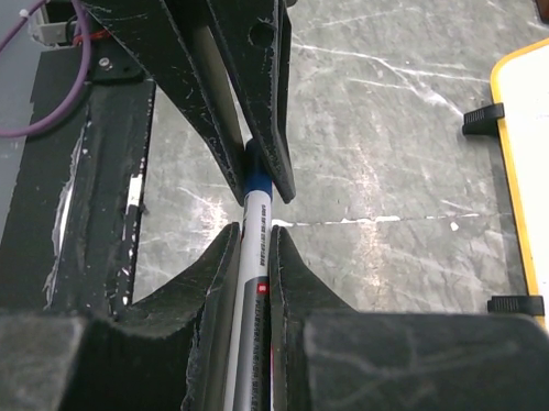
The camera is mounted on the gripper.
**Question:** Someone wants to drag the yellow strip at (523, 236) to the slim blue-and-white marker pen at (246, 395). Do they drag it right or left in the picture?
**Answer:** left

**Question:** quick one: in the image, would the yellow strip at (523, 236) go down or up to get to the slim blue-and-white marker pen at (246, 395)?
**Answer:** down

**Question:** After a forward step of 4.1 cm, would the gripper's fingertips sit short of the yellow strip at (523, 236)?
**Answer:** Yes.

